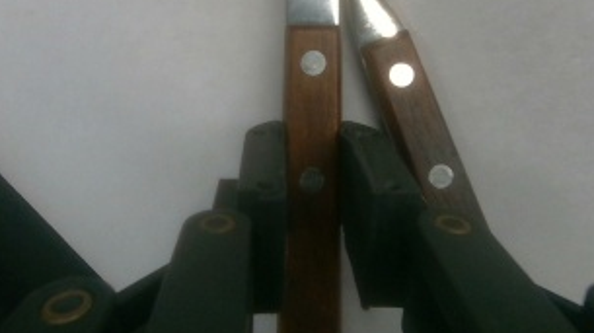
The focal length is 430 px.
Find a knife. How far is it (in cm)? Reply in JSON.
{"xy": [310, 310], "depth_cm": 8.5}
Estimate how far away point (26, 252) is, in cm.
12.0
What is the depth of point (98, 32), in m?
0.119
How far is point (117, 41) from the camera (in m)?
0.119
